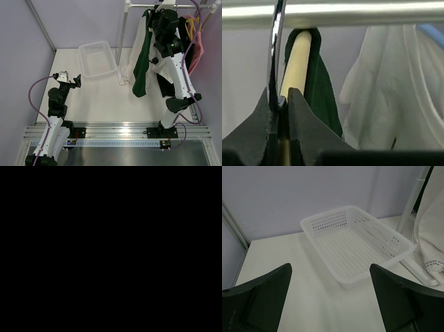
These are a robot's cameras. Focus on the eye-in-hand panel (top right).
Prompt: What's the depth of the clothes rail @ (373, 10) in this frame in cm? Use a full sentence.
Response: In this image, the depth of the clothes rail @ (373, 10) is roughly 19.7 cm.

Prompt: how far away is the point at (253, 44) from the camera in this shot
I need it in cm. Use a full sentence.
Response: Measured from the camera, the point at (253, 44) is 51.3 cm away.

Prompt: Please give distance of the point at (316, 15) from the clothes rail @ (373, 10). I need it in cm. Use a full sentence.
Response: As the crow flies, the point at (316, 15) to the clothes rail @ (373, 10) is 3.5 cm.

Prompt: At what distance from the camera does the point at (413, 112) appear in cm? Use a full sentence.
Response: The range from the camera to the point at (413, 112) is 38.3 cm.

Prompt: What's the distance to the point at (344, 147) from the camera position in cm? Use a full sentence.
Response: The point at (344, 147) is at a depth of 8.1 cm.

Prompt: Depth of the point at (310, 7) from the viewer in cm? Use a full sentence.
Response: In camera coordinates, the point at (310, 7) has a depth of 19.3 cm.

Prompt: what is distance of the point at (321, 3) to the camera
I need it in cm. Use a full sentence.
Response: The camera depth at the point at (321, 3) is 19.5 cm.

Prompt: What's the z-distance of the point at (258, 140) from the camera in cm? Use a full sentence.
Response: The estimated depth of the point at (258, 140) from the camera is 8.3 cm.

